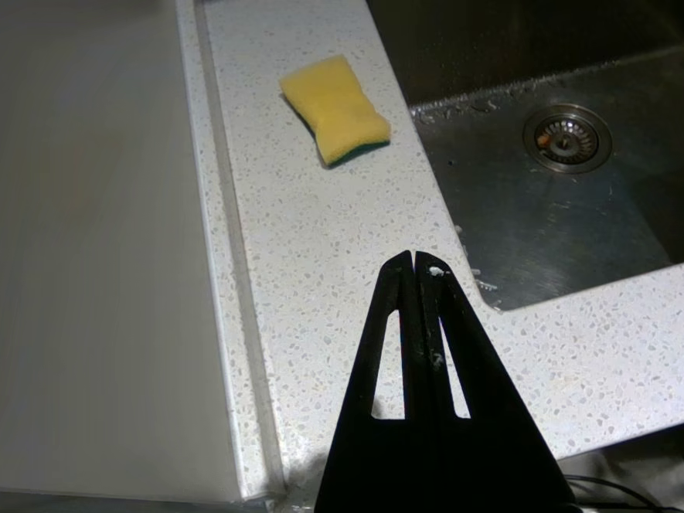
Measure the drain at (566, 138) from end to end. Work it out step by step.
Physical size ≈ 11.7 cm
Opposite edges: (523, 138), (610, 138)
Size in pixels = 610 − 523 = 87 px
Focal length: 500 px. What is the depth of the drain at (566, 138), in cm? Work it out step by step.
Distance = focal length × physical size / size in pixels = 500 × 11.7 / 87 = 67.2 cm
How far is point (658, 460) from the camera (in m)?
1.071
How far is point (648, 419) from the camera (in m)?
0.309
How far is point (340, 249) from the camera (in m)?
0.370
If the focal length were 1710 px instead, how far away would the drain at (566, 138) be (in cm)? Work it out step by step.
Distance = focal length × physical size / size in pixels = 1710 × 11.7 / 87 = 230.0 cm
